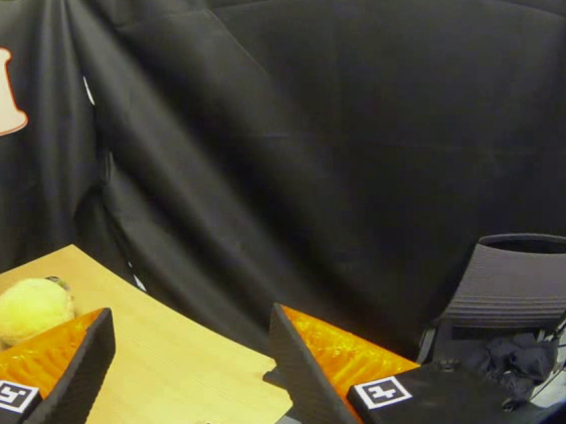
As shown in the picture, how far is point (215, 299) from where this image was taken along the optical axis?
943mm

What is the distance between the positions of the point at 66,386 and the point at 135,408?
1.539 feet

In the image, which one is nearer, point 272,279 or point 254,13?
point 254,13

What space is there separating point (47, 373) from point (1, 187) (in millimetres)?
870

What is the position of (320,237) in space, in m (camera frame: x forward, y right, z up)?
(0.738, 0.088, -0.067)

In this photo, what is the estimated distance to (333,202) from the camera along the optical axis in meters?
0.699

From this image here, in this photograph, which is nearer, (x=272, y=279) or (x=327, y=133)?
(x=327, y=133)

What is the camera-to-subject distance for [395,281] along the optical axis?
711mm

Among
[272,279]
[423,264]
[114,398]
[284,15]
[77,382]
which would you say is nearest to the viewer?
[77,382]

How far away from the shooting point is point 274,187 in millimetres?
731

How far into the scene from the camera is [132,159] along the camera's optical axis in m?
0.850

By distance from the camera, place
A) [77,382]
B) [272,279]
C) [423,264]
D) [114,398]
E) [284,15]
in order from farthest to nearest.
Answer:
[272,279] → [423,264] → [284,15] → [114,398] → [77,382]

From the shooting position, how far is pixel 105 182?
0.942 meters

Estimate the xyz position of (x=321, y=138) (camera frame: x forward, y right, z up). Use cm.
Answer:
(65.4, 8.6, 17.1)

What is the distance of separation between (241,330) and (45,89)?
3.476ft

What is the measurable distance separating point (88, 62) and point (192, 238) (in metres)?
0.719

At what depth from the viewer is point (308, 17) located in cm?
55.2

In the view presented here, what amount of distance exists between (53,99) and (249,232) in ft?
2.511

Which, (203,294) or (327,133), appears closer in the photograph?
(327,133)

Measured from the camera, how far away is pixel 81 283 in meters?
0.645

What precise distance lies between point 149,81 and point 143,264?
2.227 ft

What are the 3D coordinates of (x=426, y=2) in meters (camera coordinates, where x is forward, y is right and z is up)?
(0.453, 0.328, 0.431)

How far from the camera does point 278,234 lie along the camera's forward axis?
0.791 metres
